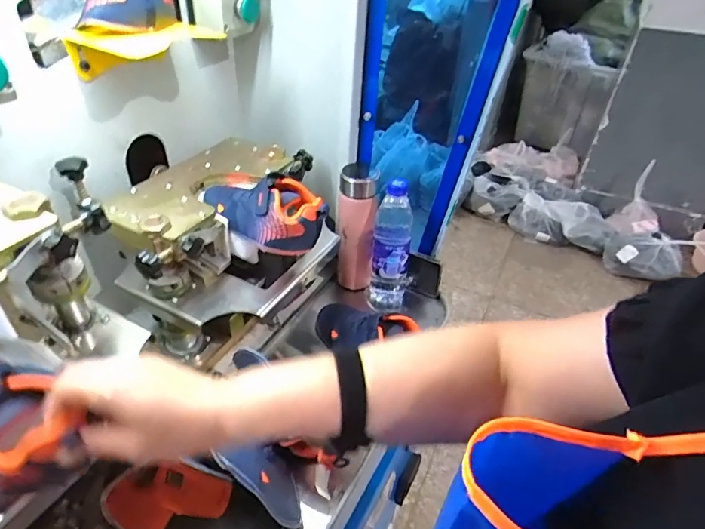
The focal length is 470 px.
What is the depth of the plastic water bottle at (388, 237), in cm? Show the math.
Endpoints: (396, 178), (387, 311)
Actual size ≈ 22.4 cm
Size in the image = √((396 - 387)² + (311 - 178)²) = 133 px
Depth = focal length × actual size / size in the image = 470 × 22.4 / 133 = 79.2 cm
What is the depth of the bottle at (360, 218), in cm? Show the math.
Endpoints: (361, 163), (348, 290)
Actual size ≈ 22.2 cm
Size in the image = √((361 - 348)² + (290 - 163)²) = 128 px
Depth = focal length × actual size / size in the image = 470 × 22.2 / 128 = 81.5 cm
